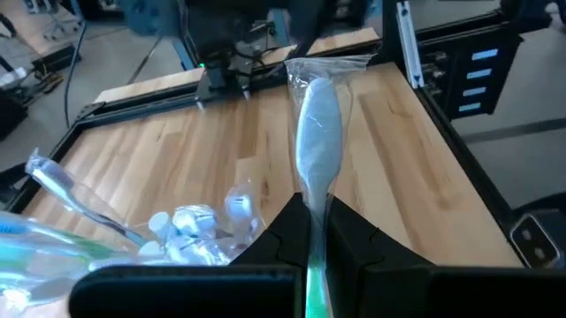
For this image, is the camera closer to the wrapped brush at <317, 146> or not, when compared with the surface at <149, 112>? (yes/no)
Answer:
Yes
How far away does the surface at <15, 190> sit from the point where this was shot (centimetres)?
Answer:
The surface at <15, 190> sits about 55.2 cm away.
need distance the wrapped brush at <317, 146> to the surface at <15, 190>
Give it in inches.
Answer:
That's roughly 27.9 in.
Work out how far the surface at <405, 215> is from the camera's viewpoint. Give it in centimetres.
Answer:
Depth: 34.4 cm.
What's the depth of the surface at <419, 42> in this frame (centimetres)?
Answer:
Looks like 58.7 cm.
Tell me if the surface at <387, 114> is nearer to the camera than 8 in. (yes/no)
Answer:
No
